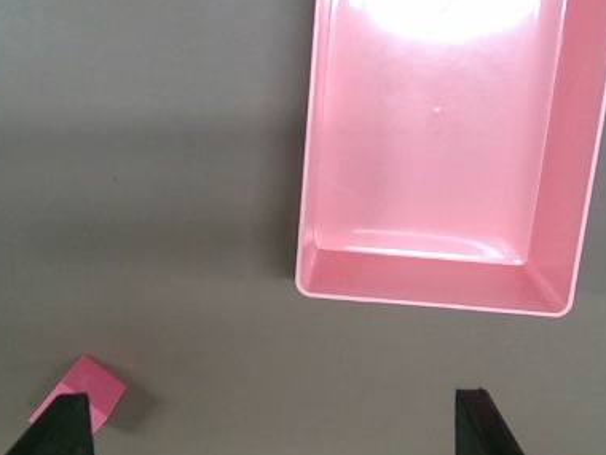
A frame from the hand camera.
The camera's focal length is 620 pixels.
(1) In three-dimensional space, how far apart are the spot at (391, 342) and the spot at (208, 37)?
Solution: about 365 mm
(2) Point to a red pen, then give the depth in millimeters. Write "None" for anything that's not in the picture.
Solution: None
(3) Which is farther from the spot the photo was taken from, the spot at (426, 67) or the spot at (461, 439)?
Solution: the spot at (426, 67)
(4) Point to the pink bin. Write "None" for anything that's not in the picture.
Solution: (594, 109)
